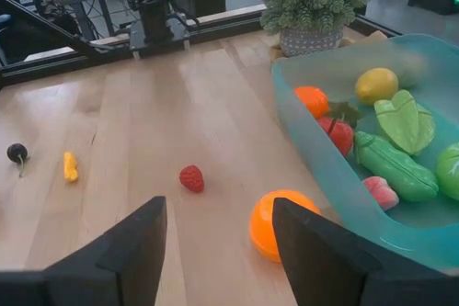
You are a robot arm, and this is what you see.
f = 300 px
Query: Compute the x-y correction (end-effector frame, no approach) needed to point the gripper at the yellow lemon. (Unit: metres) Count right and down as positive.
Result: (0.199, -0.020)
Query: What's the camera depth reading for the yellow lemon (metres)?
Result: 0.340
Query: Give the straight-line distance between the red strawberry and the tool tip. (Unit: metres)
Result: 0.194
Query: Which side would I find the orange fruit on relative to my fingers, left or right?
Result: right
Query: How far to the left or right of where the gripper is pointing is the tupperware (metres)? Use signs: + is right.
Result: 0.145
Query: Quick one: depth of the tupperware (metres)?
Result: 0.176
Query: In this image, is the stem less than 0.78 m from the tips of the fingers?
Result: Yep
